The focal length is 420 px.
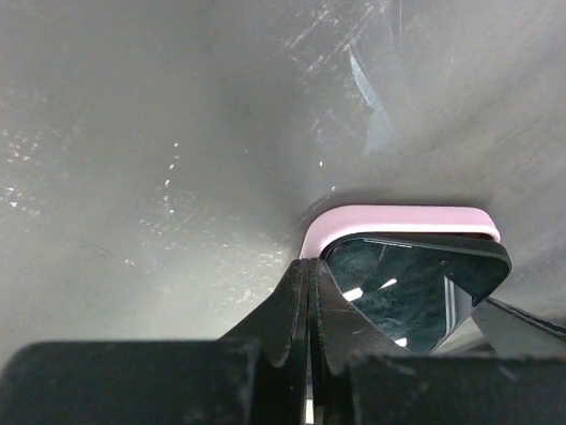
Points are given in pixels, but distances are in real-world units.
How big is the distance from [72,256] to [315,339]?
0.096 meters

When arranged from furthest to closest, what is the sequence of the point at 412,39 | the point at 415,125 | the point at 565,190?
the point at 565,190 → the point at 415,125 → the point at 412,39

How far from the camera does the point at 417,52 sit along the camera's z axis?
0.346 ft

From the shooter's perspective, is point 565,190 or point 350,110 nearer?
point 350,110

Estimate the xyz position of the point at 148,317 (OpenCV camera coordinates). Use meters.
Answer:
(-0.056, 0.043, 0.176)

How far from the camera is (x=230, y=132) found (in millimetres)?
115

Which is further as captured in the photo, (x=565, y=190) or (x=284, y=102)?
(x=565, y=190)

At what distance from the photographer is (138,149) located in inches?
4.49

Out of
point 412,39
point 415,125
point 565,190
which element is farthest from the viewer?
point 565,190

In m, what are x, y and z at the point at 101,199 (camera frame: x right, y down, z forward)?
(-0.053, -0.004, 0.125)

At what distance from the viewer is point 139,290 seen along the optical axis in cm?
16.1

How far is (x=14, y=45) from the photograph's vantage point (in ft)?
0.297

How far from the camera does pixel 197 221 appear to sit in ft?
0.454

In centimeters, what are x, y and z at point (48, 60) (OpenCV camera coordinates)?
(-5.1, -3.3, 9.4)

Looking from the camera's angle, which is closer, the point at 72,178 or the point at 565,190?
the point at 72,178

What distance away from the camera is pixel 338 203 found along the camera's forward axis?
143 mm

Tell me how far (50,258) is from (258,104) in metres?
0.088

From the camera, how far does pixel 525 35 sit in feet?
0.349

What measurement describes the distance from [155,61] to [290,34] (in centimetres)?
3.2

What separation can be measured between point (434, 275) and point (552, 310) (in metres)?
0.152

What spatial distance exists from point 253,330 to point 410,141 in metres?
0.077

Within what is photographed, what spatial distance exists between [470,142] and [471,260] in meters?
0.042

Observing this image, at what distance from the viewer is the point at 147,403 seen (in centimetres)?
3.2
